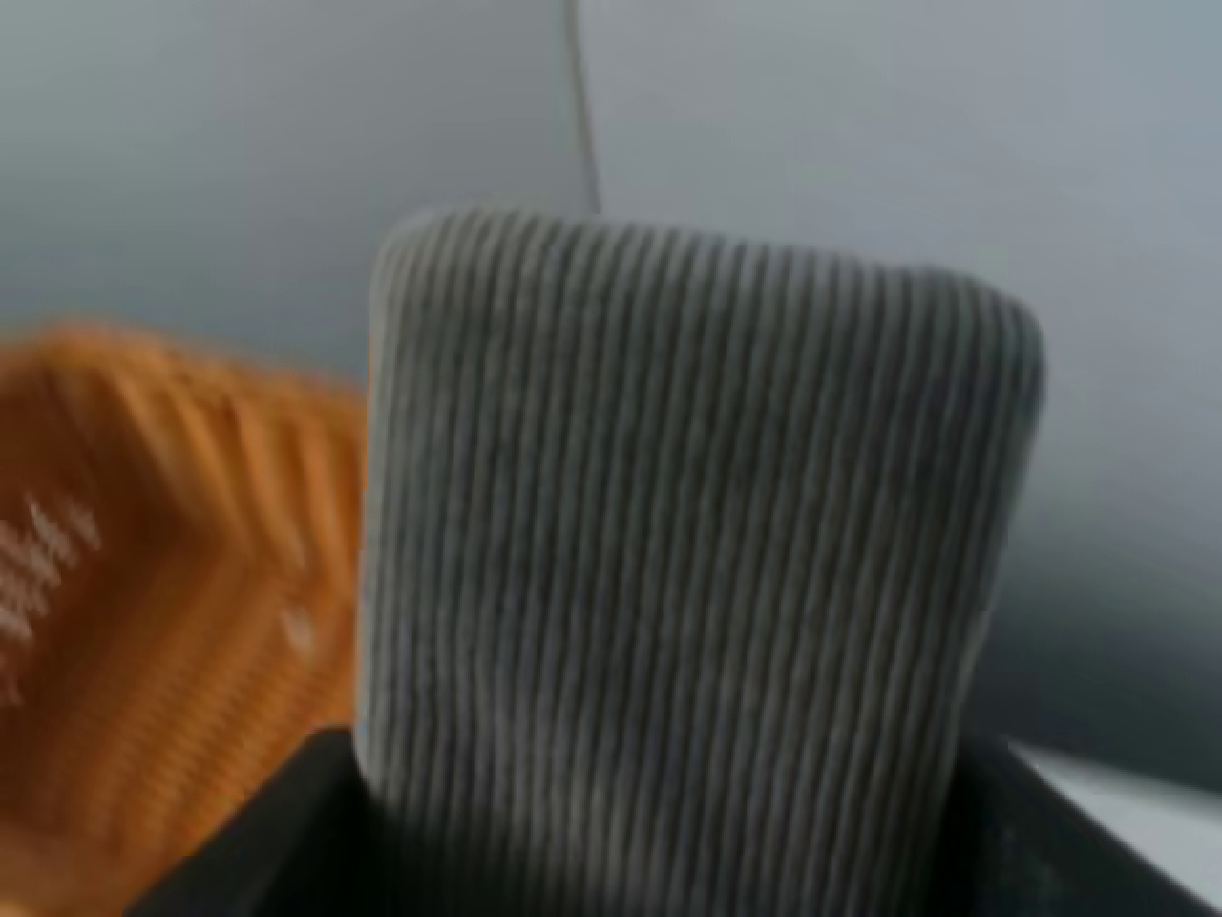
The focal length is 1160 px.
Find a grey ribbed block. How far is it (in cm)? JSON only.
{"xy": [699, 554], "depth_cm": 8.7}
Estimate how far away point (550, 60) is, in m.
0.52
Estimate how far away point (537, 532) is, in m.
0.09
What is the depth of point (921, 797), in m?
0.09
